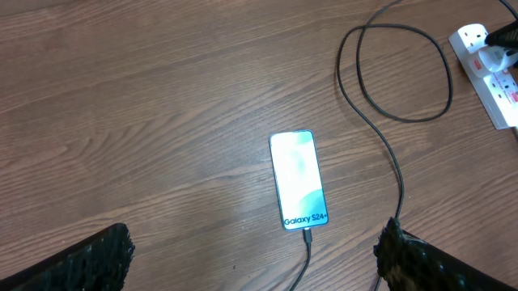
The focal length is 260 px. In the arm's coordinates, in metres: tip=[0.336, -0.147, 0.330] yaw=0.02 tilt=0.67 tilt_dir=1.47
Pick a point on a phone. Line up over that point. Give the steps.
Phone: at (303, 205)
Spot straight below the gripper: (237, 210)
Offset right in the image ≈ 0.105 m
Offset up in the image ≈ 0.008 m
Image right, in the arm's axes = (cos(yaw), sin(yaw)) = (cos(0.02), sin(0.02)) = (1.000, 0.020)
Image up, in the arm's axes = (-sin(yaw), cos(yaw)) = (-0.020, 1.000)
Move = offset right × image right + offset up × image up = 0.105 × (1.000, 0.020) + 0.008 × (-0.020, 1.000) = (0.105, 0.010) m
New position = tip + move = (0.336, -0.147) + (0.105, 0.010) = (0.441, -0.137) m
Length of the move = √(0.105² + 0.010²) = 0.105 m
Lined up before moving (within 0.02 m)? 0.105 ≥ 0.02, so no
